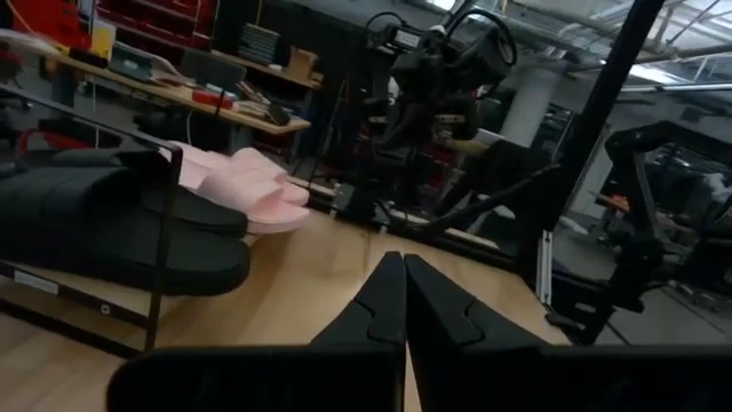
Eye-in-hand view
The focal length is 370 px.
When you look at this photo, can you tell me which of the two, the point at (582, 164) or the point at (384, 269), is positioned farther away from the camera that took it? The point at (582, 164) is farther.
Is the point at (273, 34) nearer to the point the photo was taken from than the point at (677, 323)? No
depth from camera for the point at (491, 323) The camera is 0.065 m from the point at (491, 323).
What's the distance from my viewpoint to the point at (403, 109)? It's roughly 0.527 m from the lens.
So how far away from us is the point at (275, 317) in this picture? It's 0.393 m away.
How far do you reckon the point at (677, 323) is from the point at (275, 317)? Approximately 4.107 m.
